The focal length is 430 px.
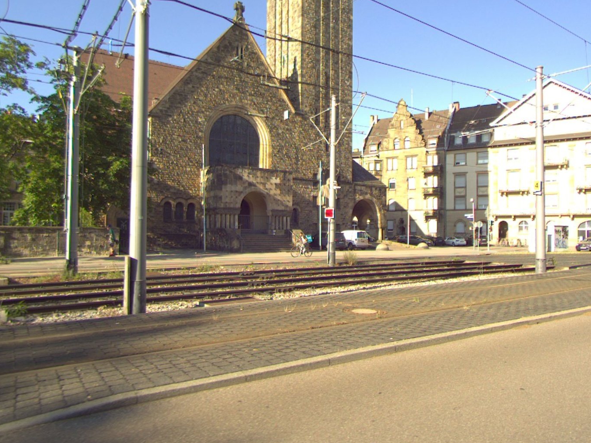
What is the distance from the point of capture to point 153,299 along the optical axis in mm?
9779

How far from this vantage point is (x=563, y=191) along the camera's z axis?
211ft

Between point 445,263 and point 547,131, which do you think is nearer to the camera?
point 445,263

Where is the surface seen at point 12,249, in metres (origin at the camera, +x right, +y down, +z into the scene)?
(-16.20, 1.56, 24.22)

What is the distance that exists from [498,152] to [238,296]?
228 ft

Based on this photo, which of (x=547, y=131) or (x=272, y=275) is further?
(x=547, y=131)

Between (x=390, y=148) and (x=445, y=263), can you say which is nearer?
(x=445, y=263)

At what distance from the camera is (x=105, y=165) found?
26.8 metres

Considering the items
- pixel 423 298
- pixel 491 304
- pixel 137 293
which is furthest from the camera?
pixel 423 298

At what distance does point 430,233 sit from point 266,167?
45.2 metres

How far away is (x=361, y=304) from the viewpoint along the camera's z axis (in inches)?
325

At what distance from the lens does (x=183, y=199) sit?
36.6 metres

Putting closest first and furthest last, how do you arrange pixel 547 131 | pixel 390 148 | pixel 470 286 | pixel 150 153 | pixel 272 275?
pixel 470 286 < pixel 272 275 < pixel 150 153 < pixel 547 131 < pixel 390 148

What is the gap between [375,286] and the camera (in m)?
12.2

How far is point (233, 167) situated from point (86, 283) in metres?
23.4

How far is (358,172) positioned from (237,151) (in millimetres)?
15587

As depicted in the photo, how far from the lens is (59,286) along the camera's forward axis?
37.2ft

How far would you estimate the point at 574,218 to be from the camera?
207 feet

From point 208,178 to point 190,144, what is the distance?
3.86 metres

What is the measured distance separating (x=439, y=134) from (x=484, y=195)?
12.8 m

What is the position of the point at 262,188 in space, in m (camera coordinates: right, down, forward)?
(-2.82, -2.76, 36.97)

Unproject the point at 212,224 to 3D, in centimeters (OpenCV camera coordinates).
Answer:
(-692, 28, 3558)

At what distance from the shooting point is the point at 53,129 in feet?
83.6
